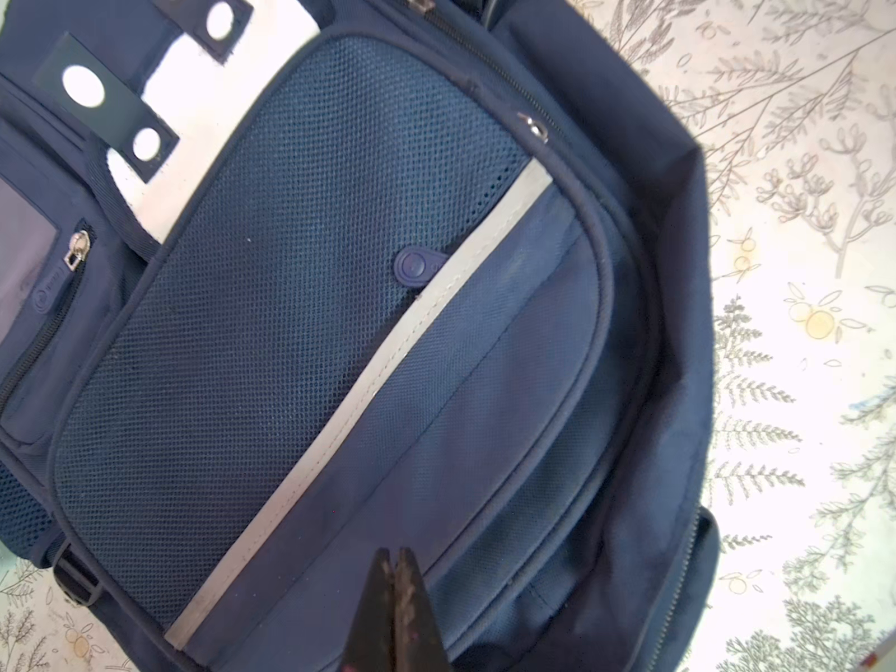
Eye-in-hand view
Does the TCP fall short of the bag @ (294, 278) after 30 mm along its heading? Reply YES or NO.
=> YES
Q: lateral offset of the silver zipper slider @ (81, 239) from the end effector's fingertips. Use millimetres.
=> left 151
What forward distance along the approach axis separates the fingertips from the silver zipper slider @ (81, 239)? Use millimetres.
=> 127
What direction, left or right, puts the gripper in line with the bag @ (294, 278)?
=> left
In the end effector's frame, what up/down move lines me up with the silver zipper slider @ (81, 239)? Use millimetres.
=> up 52
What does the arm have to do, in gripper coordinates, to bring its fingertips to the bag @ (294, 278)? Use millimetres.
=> left 35 / up 49 / forward 69
